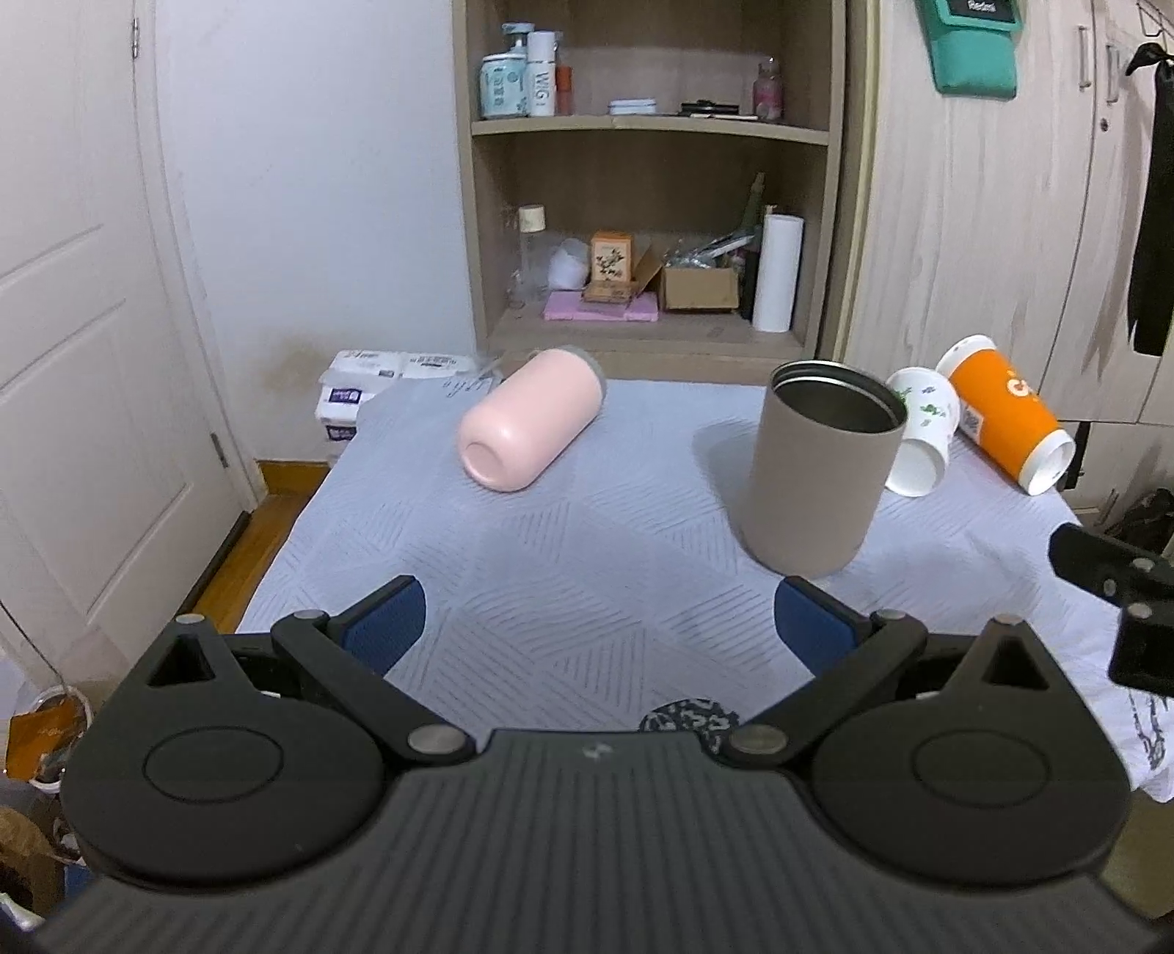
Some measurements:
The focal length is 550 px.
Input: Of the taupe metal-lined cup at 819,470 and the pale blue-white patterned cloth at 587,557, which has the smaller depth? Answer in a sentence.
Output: For the taupe metal-lined cup at 819,470 versus the pale blue-white patterned cloth at 587,557, closer to the camera is the taupe metal-lined cup.
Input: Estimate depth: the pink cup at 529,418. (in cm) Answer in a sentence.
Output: The pink cup at 529,418 has a depth from the camera of 33.0 cm.
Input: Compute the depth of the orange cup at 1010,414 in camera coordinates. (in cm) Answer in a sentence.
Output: From where the picture was taken, the orange cup at 1010,414 is about 33.9 cm away.
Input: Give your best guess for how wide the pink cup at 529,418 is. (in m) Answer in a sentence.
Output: To fit around the pink cup at 529,418, the fingers should spread 0.060 m.
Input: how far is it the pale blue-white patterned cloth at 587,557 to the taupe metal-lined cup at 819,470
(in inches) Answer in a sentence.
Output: The direct distance between the pale blue-white patterned cloth at 587,557 and the taupe metal-lined cup at 819,470 works out to 5.2 in.
